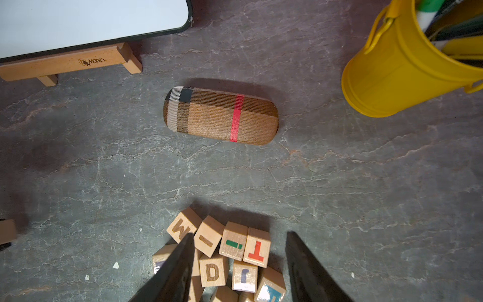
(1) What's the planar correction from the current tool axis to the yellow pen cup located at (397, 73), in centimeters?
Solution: The gripper should go 14.9 cm right and 7.6 cm up.
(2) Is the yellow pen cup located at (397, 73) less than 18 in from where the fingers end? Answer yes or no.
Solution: Yes
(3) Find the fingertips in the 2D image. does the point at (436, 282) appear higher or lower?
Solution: In the 2D image, the point at (436, 282) appears lower than the fingertips.
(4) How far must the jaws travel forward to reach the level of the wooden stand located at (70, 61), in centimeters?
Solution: 19.1 cm in the pointing direction.
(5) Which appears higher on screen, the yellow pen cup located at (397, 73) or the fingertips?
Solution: The yellow pen cup located at (397, 73) is higher in the photo.
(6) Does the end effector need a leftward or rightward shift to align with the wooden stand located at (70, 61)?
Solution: Left!
